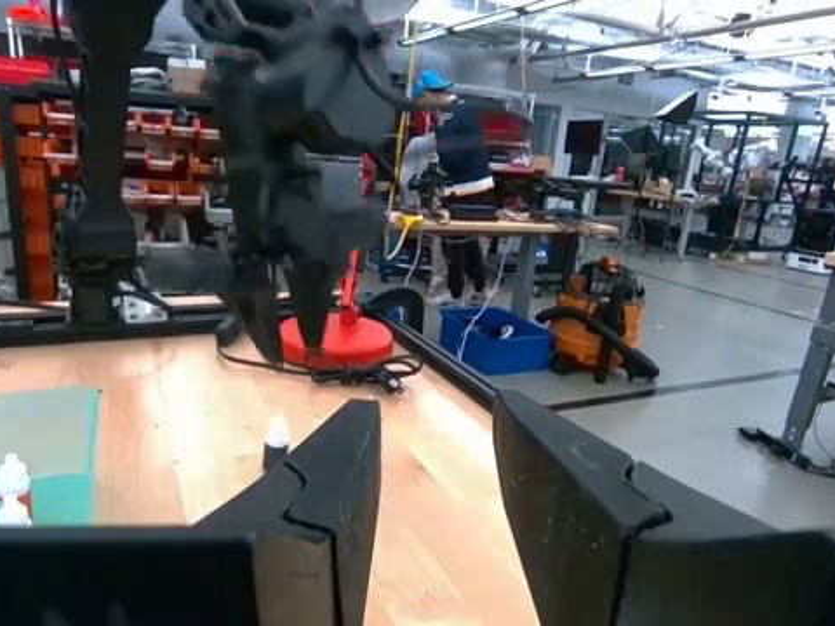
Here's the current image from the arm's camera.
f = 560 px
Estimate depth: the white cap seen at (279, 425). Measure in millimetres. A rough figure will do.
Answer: 437
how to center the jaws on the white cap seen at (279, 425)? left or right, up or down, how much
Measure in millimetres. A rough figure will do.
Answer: left 92, then down 177
